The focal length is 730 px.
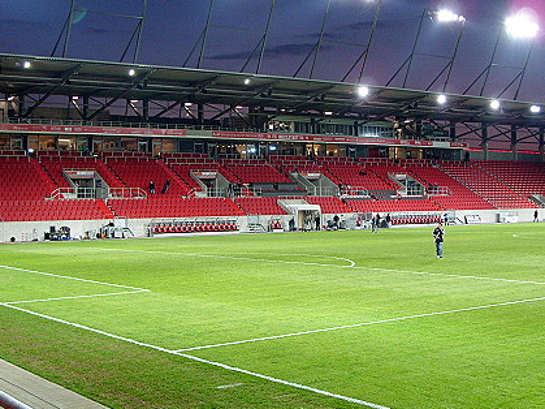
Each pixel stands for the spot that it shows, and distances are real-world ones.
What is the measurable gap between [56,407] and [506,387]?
599 centimetres

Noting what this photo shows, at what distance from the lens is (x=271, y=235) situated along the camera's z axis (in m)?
54.8

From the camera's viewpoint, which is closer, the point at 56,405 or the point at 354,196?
the point at 56,405

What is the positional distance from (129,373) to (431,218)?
6131 centimetres

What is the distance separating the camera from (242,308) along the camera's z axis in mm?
17884

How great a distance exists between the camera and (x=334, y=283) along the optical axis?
2288 centimetres

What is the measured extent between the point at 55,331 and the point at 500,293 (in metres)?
11.7

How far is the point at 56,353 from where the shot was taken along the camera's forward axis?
499 inches

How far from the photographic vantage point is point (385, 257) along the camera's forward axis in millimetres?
32422

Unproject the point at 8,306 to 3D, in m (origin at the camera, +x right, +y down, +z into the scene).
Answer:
(-6.74, 2.61, 18.50)

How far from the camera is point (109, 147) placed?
6929 cm

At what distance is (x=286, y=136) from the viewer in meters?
73.8

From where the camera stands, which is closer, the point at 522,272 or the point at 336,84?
the point at 522,272

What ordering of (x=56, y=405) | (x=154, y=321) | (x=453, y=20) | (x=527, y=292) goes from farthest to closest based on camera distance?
(x=453, y=20) > (x=527, y=292) > (x=154, y=321) > (x=56, y=405)

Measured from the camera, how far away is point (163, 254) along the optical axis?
117 ft

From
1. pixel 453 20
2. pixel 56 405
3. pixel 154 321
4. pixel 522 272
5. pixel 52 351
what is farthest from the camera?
pixel 453 20

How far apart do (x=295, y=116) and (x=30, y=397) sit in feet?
232

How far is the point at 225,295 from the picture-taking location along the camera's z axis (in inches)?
799

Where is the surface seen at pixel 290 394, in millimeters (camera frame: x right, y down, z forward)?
(243, 2542, 9872)

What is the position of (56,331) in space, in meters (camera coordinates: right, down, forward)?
(-4.42, 2.59, 14.86)

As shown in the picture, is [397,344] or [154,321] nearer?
[397,344]

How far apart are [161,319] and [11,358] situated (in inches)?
174

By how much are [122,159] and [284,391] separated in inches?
2289
